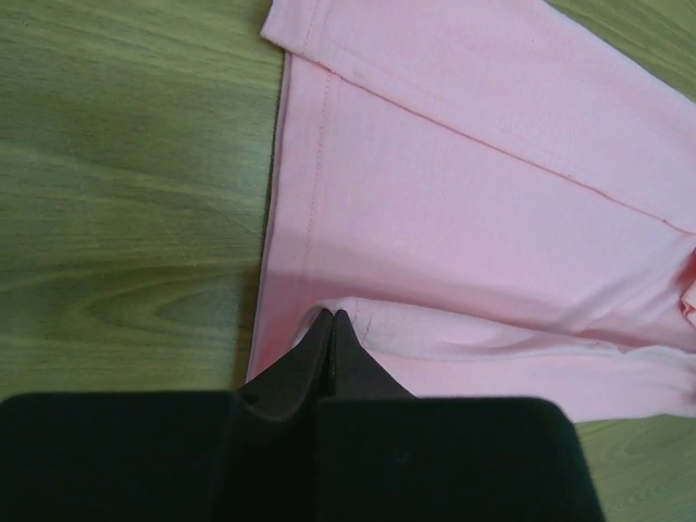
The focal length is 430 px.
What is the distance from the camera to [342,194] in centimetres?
19.3

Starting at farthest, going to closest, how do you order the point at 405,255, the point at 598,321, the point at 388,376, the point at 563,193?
1. the point at 598,321
2. the point at 563,193
3. the point at 405,255
4. the point at 388,376

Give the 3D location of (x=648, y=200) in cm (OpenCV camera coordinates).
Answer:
(22.2, -5.0, 31.4)

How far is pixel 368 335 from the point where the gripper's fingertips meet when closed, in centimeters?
5.6

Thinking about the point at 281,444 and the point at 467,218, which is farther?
the point at 467,218

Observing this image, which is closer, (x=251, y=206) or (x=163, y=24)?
(x=163, y=24)

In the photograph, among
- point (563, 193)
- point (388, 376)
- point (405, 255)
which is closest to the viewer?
point (388, 376)

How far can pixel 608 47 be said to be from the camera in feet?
0.827

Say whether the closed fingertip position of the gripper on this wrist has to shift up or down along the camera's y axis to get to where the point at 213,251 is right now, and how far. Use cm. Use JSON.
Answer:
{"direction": "up", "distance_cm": 2.2}

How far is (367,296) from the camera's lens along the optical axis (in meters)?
0.215

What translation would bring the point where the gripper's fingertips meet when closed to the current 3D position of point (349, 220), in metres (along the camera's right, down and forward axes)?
(0.005, -0.038, 0.049)

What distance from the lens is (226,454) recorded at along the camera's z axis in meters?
0.035

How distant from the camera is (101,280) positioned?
15.6cm

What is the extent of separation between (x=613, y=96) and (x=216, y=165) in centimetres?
25.0

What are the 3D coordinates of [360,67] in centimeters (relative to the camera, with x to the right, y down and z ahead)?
(0.4, -8.5, 18.1)

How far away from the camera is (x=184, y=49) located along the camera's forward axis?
0.150 m

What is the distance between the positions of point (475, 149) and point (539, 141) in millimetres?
49

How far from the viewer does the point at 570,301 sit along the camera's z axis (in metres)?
0.299

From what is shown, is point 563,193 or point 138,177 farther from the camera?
point 563,193

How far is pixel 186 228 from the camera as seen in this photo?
0.165 meters

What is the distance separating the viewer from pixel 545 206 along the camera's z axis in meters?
0.262

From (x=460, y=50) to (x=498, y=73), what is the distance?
0.091 feet

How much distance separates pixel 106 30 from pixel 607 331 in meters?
0.366

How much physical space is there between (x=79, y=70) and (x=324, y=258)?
114 millimetres

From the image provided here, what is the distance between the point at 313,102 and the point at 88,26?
8.1 cm

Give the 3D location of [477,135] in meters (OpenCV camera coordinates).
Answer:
(0.066, -0.069, 0.221)

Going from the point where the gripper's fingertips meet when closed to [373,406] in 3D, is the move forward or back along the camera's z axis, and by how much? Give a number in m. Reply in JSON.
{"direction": "back", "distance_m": 0.116}
